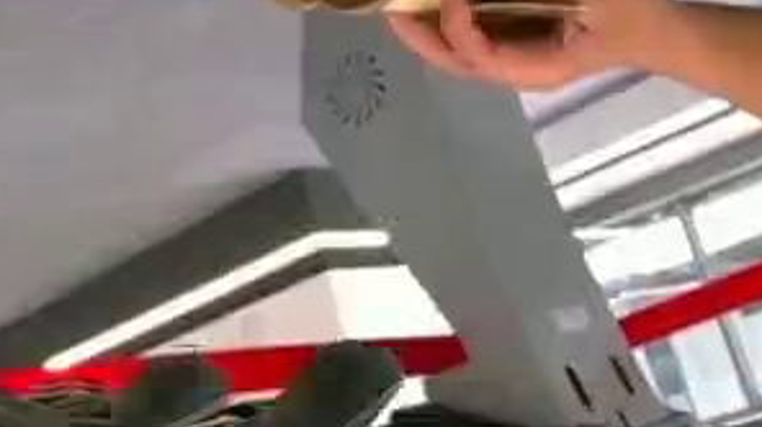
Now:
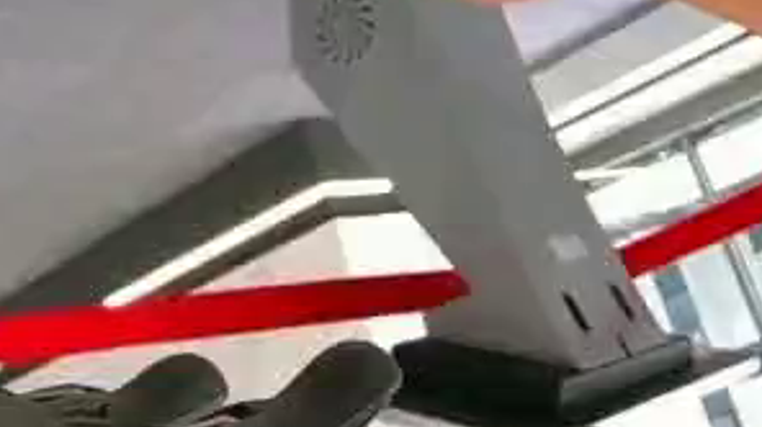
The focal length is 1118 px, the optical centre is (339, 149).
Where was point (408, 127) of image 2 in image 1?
[413, 185]
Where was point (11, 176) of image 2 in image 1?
[6, 212]
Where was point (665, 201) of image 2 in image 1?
[657, 263]
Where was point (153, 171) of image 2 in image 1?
[147, 212]
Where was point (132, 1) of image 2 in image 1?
[138, 45]
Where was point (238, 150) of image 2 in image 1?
[233, 195]
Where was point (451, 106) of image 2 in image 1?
[459, 171]
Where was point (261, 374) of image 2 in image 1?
hidden
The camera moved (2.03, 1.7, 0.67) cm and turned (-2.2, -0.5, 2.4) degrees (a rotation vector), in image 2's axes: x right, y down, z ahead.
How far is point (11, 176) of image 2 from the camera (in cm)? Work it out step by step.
Match in image 1: (6, 212)
Lens distortion: small
Without the rotation = (6, 212) rotated by (2.2, 0.5, -2.4) degrees = (19, 183)
Disparity in x = 19 − 11 = 8 px, too small to triangulate
Depth by eye ≈ 299.3 cm
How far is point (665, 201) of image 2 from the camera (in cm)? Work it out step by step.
Match in image 1: (657, 263)
Lens distortion: small
Without the rotation = (657, 263) rotated by (2.2, 0.5, -2.4) degrees = (670, 206)
Disparity in x = 670 − 665 = 5 px, too small to triangulate
Depth by eye ≈ 433.9 cm
